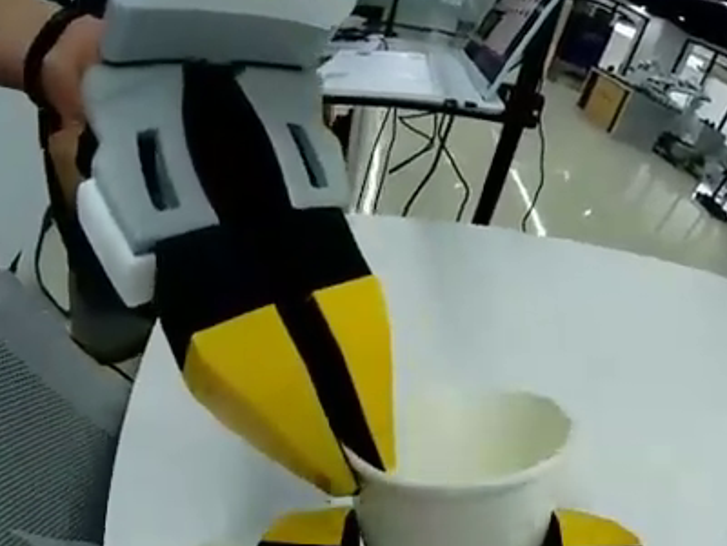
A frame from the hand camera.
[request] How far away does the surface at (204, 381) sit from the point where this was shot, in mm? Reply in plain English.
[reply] The range from the camera to the surface at (204, 381) is 72 mm.
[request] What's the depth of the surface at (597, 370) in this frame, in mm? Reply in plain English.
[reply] The surface at (597, 370) has a depth from the camera of 336 mm.
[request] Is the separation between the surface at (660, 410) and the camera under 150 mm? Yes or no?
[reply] no
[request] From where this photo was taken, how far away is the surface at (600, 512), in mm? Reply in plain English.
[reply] The distance from the camera to the surface at (600, 512) is 224 mm.
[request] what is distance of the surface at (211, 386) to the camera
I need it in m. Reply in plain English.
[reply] The surface at (211, 386) lies at roughly 0.072 m from the camera.
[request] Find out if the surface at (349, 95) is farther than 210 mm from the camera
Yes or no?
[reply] yes
